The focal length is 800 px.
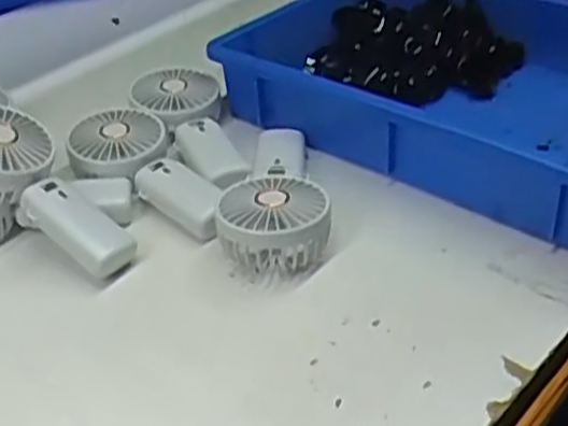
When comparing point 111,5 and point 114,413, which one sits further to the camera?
point 111,5

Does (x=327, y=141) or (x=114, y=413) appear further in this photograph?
(x=327, y=141)

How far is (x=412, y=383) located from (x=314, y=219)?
0.145 meters

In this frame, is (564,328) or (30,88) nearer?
(564,328)

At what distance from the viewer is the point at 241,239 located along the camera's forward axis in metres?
0.598

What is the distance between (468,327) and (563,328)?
0.211 ft

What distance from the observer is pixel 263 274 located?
2.025ft

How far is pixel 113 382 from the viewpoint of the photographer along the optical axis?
537 mm

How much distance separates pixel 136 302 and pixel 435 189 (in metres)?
0.272

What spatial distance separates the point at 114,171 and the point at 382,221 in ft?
0.785

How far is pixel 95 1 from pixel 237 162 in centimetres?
47.7

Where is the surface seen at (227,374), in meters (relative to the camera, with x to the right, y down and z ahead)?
(-0.038, 0.108, 0.531)

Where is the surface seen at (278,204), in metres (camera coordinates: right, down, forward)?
(-0.005, -0.006, 0.616)

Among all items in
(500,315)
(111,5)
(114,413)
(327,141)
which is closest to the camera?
(114,413)

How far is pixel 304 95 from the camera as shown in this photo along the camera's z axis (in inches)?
28.64

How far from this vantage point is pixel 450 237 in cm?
64.6

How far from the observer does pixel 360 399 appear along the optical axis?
513 mm

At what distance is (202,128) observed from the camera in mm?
764

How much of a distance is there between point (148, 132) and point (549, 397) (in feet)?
1.362

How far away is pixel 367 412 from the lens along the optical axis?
505 millimetres

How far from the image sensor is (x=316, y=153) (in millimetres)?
766

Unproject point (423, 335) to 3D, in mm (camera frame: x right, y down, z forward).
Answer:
(99, 87, 571)

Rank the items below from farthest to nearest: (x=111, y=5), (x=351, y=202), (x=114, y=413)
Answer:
(x=111, y=5)
(x=351, y=202)
(x=114, y=413)
